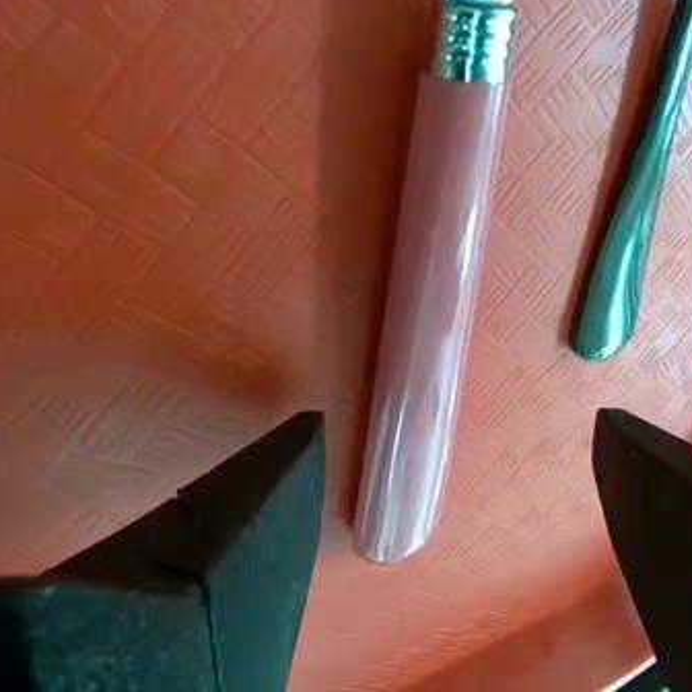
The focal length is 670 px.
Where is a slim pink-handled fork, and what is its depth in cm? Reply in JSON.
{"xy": [462, 91], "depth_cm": 9.1}
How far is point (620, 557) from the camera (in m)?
0.095
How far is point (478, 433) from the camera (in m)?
0.145
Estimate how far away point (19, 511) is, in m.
0.100
